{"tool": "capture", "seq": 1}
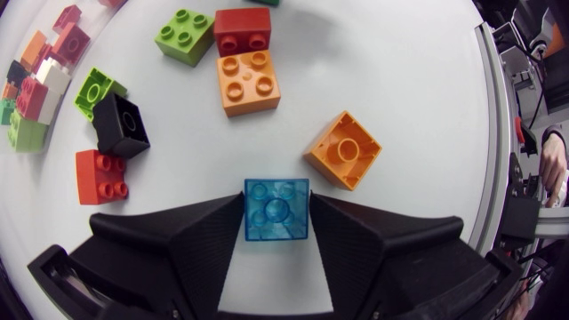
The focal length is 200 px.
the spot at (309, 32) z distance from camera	134 millimeters
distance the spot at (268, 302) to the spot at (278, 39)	185 millimeters
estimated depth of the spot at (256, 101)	104 millimeters
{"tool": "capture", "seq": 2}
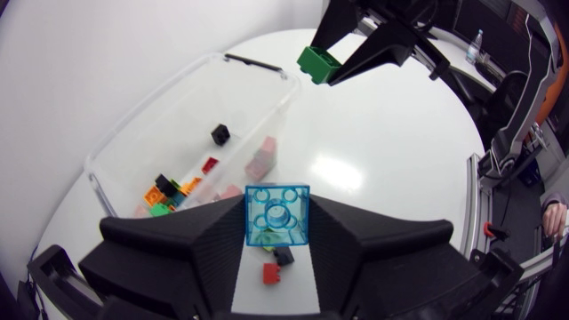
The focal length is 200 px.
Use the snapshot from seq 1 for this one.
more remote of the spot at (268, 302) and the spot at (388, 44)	The spot at (388, 44)
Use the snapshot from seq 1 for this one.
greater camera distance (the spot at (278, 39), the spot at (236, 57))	The spot at (278, 39)
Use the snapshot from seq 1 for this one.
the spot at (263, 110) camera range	122 millimeters
